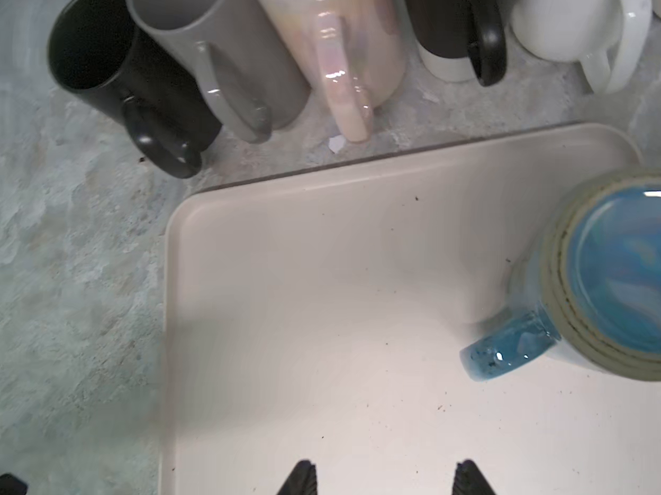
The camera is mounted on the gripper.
<question>Suppose the matte dark mug at (106, 41) moved straight down the image without any sideways drift. Would it end up in the right half of the frame? Format: JSON</question>
<answer>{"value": "no"}</answer>
<question>Sliding the camera sideways to get the matte dark mug at (106, 41) out of the shot quickest, which way should it move, right or left? Format: JSON</question>
<answer>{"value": "right"}</answer>
